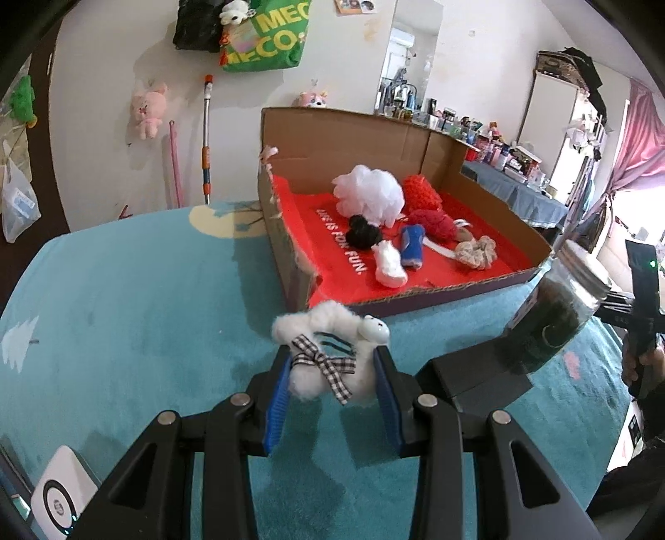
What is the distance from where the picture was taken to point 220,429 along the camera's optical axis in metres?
0.061

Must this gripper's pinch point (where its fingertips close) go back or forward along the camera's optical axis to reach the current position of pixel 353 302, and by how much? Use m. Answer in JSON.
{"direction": "forward", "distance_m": 0.042}

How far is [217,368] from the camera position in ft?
0.527

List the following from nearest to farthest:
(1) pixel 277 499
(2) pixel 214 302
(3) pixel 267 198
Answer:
(1) pixel 277 499 → (2) pixel 214 302 → (3) pixel 267 198

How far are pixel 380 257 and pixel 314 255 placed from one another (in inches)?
2.54

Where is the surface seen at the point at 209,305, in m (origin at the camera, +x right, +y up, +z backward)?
(-0.106, -0.015, -0.199)

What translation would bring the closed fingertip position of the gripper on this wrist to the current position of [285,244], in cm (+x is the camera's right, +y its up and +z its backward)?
(-3.4, 6.6, -4.9)

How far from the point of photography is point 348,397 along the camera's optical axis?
108 mm

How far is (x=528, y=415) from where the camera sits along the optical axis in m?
0.156

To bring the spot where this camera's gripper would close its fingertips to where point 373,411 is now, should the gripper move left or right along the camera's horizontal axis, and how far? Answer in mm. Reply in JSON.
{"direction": "right", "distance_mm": 27}

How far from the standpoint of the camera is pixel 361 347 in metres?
0.124

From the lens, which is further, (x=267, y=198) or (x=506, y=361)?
(x=267, y=198)

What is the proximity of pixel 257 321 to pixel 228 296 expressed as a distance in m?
0.039

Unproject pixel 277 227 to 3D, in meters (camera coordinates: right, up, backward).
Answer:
(-0.046, 0.050, -0.202)

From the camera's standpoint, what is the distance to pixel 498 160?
1088 millimetres

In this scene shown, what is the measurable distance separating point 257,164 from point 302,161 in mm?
938

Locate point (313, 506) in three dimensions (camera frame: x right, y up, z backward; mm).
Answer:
(-11, -123, -104)

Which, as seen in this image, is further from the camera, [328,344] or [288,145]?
[288,145]

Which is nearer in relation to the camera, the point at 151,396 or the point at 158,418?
the point at 158,418

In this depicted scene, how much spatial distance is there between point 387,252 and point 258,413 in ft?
0.674

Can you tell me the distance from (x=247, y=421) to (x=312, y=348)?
52 mm

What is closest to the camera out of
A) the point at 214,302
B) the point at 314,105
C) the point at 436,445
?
the point at 436,445

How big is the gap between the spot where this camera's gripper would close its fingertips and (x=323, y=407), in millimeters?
49

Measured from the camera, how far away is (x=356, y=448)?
136 mm

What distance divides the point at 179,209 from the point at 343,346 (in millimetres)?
326

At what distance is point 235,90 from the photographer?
31.95 inches

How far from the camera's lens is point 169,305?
191 millimetres
